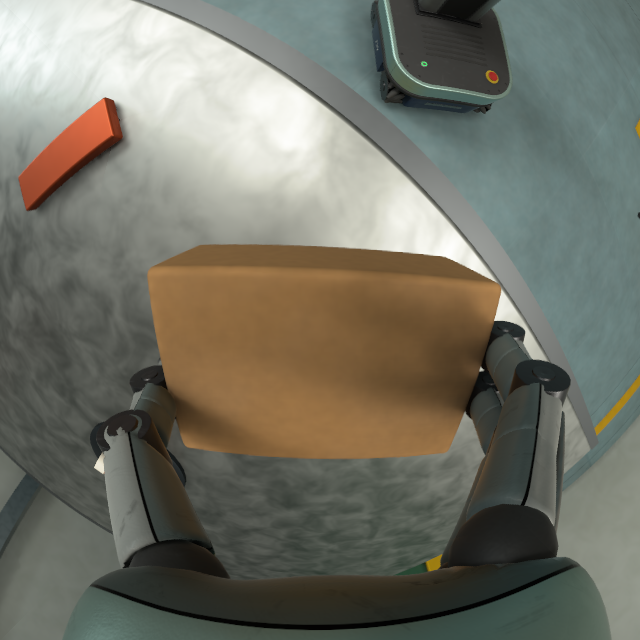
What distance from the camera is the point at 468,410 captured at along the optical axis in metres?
0.108

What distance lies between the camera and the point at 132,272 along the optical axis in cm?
26.2

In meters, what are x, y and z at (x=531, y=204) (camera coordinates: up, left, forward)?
(0.500, -0.916, 0.986)

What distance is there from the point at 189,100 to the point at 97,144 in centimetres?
9.9

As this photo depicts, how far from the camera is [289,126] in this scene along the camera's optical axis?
0.215 meters

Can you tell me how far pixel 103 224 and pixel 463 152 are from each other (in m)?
1.162

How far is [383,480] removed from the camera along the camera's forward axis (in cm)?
39.7

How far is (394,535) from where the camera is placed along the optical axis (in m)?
0.488

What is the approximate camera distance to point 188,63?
181 millimetres

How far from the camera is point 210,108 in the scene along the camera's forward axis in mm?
203

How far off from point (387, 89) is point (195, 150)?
0.861 m

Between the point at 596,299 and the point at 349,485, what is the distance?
1.761 metres

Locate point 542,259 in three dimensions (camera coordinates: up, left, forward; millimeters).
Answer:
(281, -1033, 1085)

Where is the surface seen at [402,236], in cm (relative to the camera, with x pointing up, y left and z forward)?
(7.6, -7.5, 25.6)

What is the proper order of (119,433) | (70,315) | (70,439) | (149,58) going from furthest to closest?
1. (70,439)
2. (70,315)
3. (149,58)
4. (119,433)

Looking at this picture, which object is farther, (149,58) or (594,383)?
(594,383)

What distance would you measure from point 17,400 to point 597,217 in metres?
2.231

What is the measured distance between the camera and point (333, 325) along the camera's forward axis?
0.298 ft

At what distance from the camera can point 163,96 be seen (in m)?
0.193

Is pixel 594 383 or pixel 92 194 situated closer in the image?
pixel 92 194

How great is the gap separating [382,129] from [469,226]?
12.3 centimetres

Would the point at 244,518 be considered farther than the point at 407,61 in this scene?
No

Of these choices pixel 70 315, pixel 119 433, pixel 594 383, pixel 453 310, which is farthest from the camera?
pixel 594 383
